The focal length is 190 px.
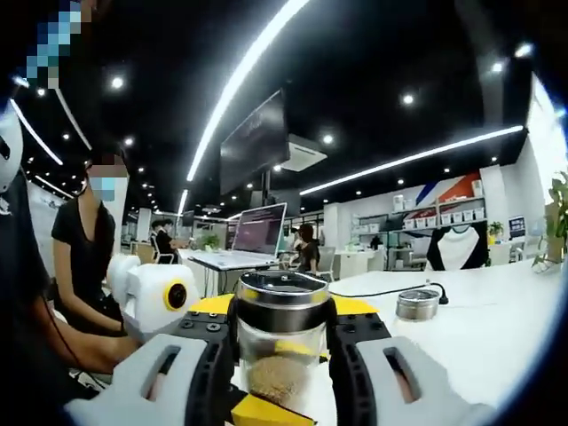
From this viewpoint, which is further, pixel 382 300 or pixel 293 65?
pixel 293 65

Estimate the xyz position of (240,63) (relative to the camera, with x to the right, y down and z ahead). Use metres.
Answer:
(-0.403, -1.451, 1.352)

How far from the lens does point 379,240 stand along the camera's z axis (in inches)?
197.98

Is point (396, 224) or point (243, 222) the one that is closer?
point (243, 222)

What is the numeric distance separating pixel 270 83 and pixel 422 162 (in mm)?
4197

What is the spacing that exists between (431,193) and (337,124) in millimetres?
3535

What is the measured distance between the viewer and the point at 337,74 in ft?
6.146

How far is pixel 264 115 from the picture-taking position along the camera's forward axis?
0.772 meters

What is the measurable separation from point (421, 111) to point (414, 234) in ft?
11.027

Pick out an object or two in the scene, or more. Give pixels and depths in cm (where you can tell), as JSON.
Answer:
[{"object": "laptop", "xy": [257, 232], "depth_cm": 86.1}, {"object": "small shaker", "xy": [417, 304], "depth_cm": 13.9}, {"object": "seated person", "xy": [84, 257]}, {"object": "seasoning bottle", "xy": [280, 342], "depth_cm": 8.1}]

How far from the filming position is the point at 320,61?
1.689 meters

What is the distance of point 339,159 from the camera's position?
4121 millimetres

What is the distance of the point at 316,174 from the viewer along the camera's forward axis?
495.4 cm

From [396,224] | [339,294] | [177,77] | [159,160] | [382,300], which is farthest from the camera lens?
[159,160]

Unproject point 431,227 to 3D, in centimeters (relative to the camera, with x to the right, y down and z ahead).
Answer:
(383.7, 37.7, 367.9)

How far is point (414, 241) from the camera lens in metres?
3.601

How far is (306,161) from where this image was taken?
3545mm

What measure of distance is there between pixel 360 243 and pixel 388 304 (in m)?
5.465
